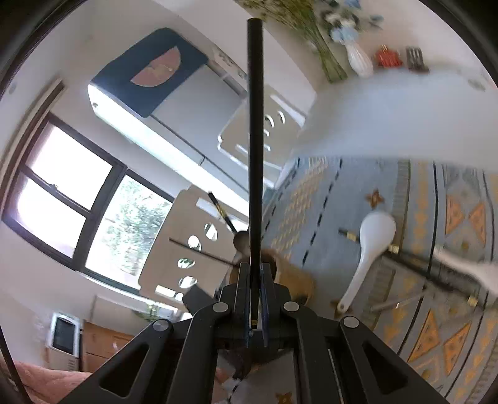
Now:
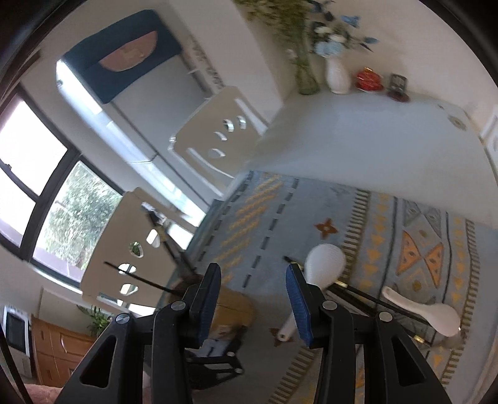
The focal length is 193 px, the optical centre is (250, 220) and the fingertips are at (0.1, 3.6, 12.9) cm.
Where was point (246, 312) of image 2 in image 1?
[307, 286]
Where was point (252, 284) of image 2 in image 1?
[311, 259]
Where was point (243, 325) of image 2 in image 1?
[305, 297]
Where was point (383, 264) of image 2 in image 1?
[431, 227]
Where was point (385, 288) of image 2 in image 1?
[436, 250]
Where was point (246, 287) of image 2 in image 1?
[305, 263]
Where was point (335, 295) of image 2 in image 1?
[390, 260]
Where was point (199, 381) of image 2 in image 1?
[258, 358]
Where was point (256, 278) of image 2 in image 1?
[314, 253]
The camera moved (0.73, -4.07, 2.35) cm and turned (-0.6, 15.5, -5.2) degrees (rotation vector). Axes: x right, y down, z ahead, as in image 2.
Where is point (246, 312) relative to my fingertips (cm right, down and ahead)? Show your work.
Match in image 1: (307, 286)
Lens distortion: too large to triangulate
Depth ~ 28.1 cm
Right of the camera ~ -0.6 cm
Down from the camera ~ 14.6 cm
Offset = (right, down, depth) - fingertips = (-0.6, 14.6, 28.1) - (0.1, 3.6, 12.9) = (-0.7, 11.0, 15.2) cm
Would closing now pinch that exact spot? no
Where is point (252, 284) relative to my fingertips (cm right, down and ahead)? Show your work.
Match in image 1: (311, 259)
Lens distortion: small
With the camera's turn undone = (311, 259) rotated by (0.6, -15.5, 5.2) degrees = (253, 258)
Disparity in y = 258 - 284 = -26 px
Pixels from centre = 258 - 220 = 38 px
Depth = (focal length * move down - pixels from centre * move ahead) / disparity = (193 * (-4.07) - 38 * 2.35) / (-26) = (-785.51 - 89.3) / (-26) = -874.81 / (-26) = 33.6 cm
Right of the camera ~ 0.3 cm
Down from the camera ~ 11.6 cm
Offset = (right, down, depth) - fingertips = (0.3, 11.6, 33.6) - (0.1, 3.6, 12.9) = (0.2, 8.0, 20.7) cm
Would closing now pinch that exact spot? no
